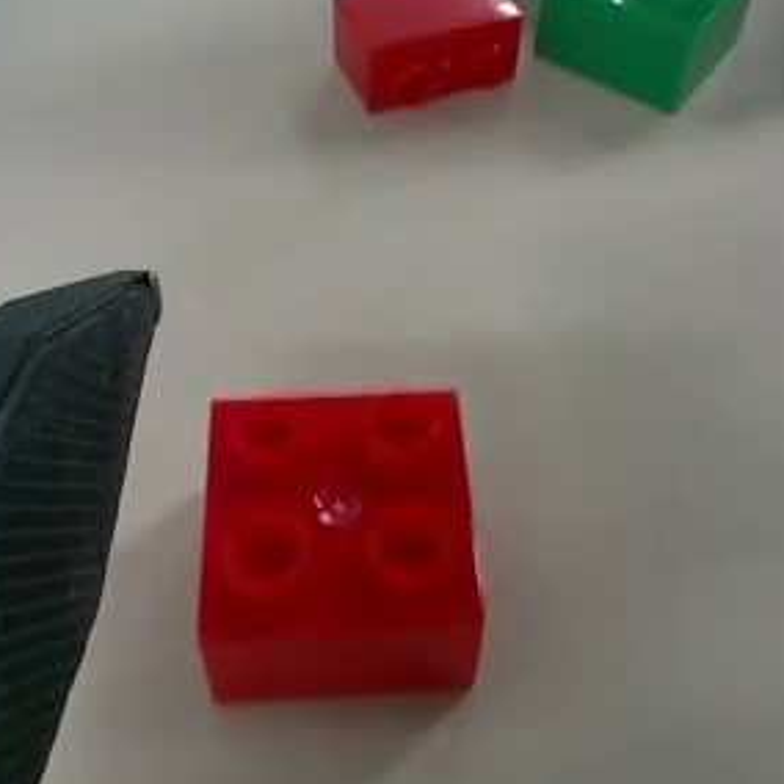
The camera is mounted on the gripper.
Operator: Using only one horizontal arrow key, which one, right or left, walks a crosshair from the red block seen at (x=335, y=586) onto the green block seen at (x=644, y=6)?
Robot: right
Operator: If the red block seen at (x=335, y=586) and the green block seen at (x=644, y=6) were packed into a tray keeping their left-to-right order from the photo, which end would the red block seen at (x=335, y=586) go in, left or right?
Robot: left
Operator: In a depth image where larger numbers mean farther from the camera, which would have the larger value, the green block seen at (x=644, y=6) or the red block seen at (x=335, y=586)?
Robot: the green block
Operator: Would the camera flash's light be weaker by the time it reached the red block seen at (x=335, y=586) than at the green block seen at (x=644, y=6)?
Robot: no
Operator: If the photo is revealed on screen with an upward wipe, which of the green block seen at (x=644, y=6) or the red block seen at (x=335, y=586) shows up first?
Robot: the red block
